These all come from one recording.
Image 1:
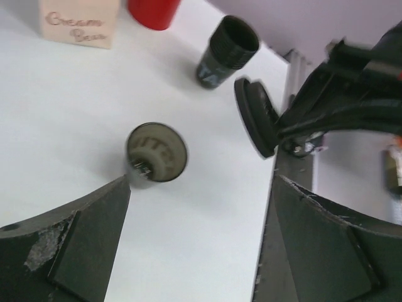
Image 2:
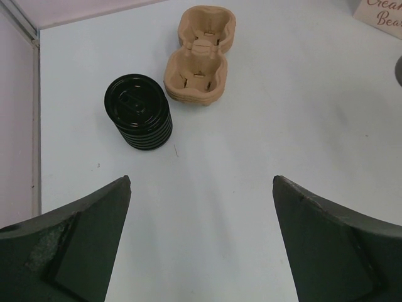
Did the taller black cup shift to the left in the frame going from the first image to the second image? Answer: yes
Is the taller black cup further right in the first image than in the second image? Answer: yes
